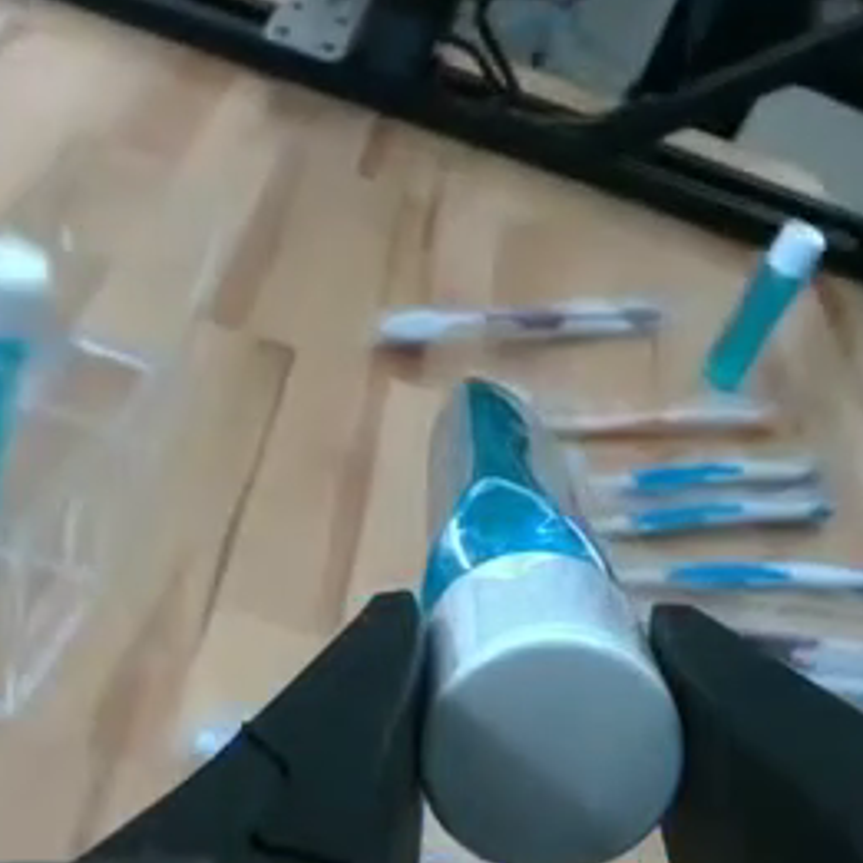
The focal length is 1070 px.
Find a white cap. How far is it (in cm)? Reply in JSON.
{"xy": [553, 732], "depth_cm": 8.7}
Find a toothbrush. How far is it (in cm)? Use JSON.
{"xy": [762, 514], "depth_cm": 49.2}
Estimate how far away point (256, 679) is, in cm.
34.3
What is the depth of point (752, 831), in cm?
7.6
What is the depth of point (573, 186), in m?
0.697
